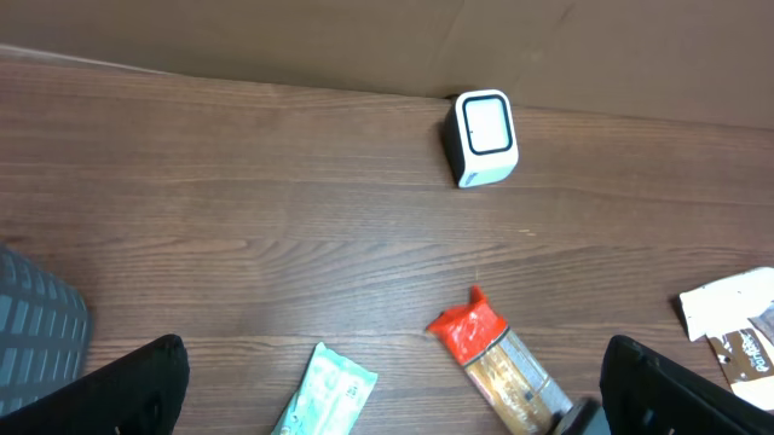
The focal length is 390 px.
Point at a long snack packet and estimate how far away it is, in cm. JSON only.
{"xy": [525, 396], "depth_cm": 50.2}
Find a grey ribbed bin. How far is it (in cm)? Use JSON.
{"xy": [44, 314], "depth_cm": 34.2}
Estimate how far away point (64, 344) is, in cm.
38.2
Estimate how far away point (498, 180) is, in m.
0.62
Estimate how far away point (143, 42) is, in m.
0.54
